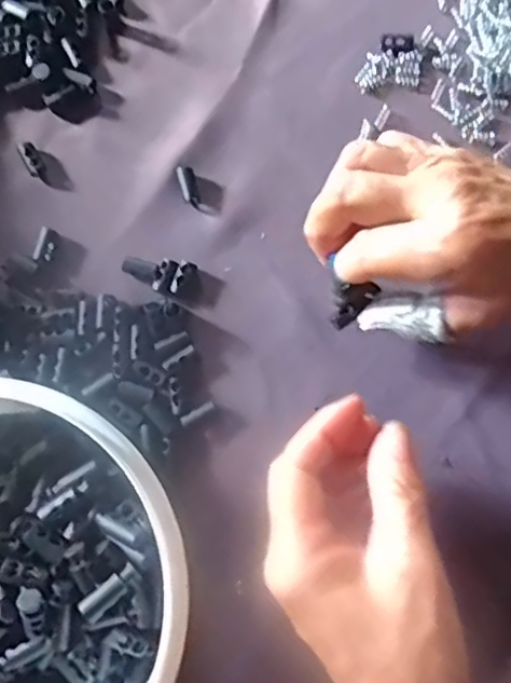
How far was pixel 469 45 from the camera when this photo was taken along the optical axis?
0.347 meters

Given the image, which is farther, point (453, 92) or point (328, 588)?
point (453, 92)

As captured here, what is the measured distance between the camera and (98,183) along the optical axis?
34.6 centimetres

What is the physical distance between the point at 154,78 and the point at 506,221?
21.1 cm

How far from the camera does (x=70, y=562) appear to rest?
0.258 metres

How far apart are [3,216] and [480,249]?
0.245m

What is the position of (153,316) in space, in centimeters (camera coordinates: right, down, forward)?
(-5.1, -1.3, 32.1)

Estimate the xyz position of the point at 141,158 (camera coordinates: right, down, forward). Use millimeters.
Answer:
(-62, -100, 347)

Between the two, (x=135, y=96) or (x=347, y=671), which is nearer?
(x=347, y=671)

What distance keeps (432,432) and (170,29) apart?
0.263 m

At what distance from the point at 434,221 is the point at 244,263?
0.375 feet

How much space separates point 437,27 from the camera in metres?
0.350

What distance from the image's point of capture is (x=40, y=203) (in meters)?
0.345

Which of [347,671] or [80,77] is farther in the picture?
[80,77]

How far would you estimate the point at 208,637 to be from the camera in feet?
1.048

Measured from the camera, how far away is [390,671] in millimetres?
224

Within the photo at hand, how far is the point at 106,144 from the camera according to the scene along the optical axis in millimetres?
348

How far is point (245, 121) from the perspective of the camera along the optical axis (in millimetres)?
345

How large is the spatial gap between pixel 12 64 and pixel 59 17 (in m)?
0.037

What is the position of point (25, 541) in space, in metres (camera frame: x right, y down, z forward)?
(-0.092, 0.080, 0.263)

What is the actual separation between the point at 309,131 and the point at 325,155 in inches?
0.66
